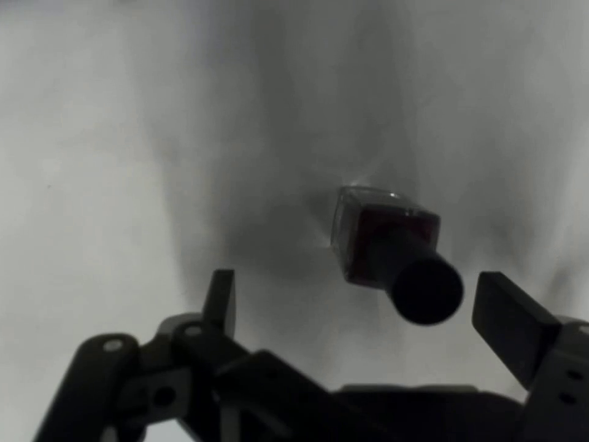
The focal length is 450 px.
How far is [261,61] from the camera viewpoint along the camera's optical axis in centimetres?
17.2

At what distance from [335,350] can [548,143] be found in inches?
4.72

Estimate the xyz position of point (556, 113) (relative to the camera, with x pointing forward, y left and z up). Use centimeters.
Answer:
(17.9, -10.0, 4.1)

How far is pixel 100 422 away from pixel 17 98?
5.67 inches

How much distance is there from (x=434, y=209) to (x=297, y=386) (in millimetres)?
118

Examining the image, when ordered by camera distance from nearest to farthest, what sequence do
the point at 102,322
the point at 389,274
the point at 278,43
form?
the point at 389,274
the point at 278,43
the point at 102,322

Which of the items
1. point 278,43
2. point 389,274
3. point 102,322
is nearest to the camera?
point 389,274

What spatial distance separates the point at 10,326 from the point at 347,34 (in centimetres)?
18.7

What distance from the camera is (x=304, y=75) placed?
0.173 metres

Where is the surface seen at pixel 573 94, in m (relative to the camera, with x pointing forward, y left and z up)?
(0.177, -0.106, 0.048)

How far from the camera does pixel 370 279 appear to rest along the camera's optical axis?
0.145 m

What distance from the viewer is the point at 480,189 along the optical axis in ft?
0.604

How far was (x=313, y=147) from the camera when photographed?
17.9 cm

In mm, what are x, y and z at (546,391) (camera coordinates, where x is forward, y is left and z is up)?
(89, -48, -33)

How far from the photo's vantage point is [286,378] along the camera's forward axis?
9.0 cm

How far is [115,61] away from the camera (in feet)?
0.559

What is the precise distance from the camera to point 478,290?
6.33 inches

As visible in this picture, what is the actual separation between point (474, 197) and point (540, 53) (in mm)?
58

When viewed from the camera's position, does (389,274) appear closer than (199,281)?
Yes

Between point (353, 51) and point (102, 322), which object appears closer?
point (353, 51)

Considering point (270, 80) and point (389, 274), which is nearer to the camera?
point (389, 274)

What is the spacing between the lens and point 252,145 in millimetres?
178

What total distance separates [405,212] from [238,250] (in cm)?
7.4
